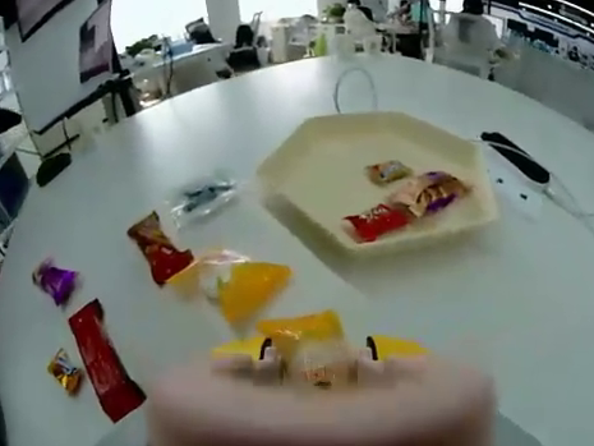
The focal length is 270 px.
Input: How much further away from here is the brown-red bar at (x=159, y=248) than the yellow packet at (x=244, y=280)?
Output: 3.3 centimetres
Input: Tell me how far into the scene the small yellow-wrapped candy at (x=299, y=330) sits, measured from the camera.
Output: 13.1 centimetres
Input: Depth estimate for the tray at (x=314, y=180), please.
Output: 25.2 centimetres
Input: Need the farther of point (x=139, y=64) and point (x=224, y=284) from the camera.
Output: point (x=139, y=64)
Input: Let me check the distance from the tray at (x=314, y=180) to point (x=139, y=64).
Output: 220.0 centimetres
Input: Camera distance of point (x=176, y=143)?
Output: 36.2 centimetres
